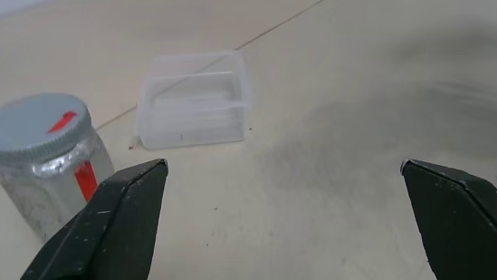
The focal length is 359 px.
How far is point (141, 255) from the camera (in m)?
0.080
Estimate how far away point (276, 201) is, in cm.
25.9
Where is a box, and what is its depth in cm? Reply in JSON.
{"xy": [192, 100], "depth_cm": 35.0}
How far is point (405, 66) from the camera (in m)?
0.401
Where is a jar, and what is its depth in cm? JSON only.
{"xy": [44, 162], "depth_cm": 17.5}
